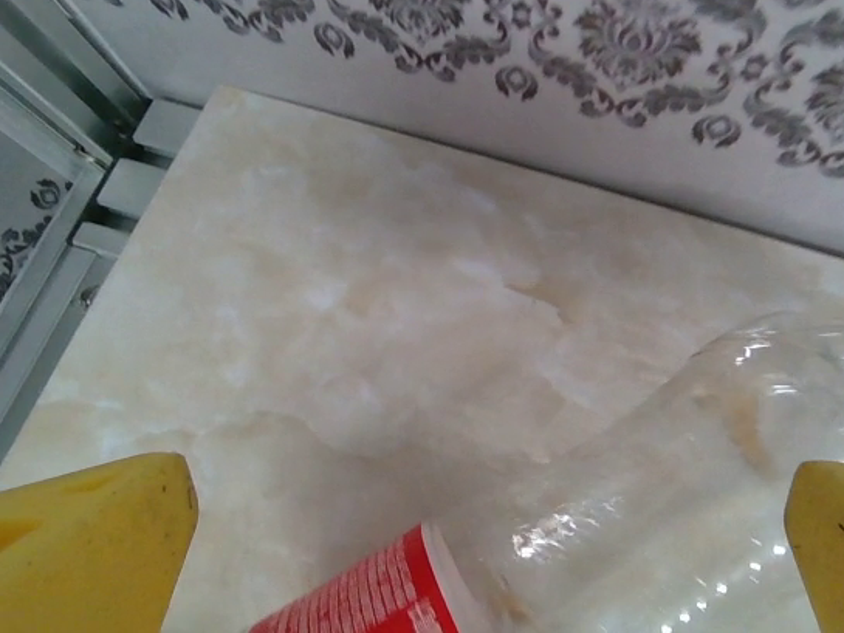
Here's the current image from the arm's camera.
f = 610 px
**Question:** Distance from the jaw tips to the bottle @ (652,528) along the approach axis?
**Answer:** About 5.7 centimeters, forward only.

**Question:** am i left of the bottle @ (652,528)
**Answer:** Yep

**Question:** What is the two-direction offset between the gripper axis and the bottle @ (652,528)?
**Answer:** Move the gripper 4.8 centimeters to the right and 7.5 centimeters down.

